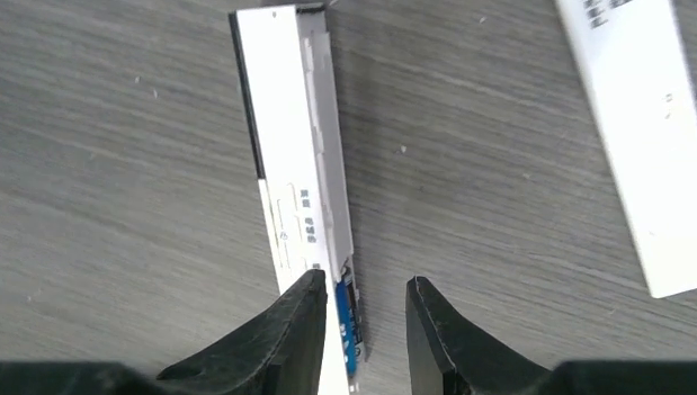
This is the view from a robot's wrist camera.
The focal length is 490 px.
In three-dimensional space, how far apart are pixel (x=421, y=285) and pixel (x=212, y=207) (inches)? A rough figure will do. Approx. 4 inches.
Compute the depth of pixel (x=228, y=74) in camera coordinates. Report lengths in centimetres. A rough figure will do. Approx. 18 centimetres.
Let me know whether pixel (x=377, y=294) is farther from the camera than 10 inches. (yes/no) No.
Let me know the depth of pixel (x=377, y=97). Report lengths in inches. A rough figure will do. Approx. 7 inches.
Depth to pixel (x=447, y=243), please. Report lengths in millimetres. Approx. 187 millimetres.
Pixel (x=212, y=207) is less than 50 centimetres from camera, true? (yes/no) Yes.
